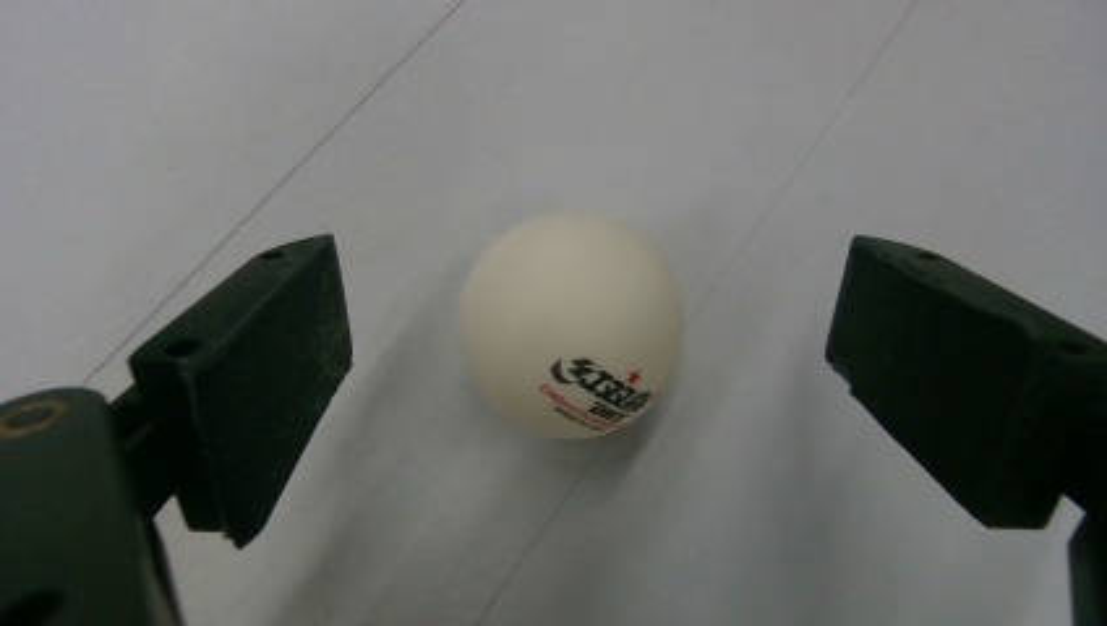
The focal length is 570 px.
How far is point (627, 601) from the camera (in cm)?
11.1
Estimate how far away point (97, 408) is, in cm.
6.1
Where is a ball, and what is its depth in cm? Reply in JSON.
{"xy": [570, 324], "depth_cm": 8.5}
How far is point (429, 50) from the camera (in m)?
0.14
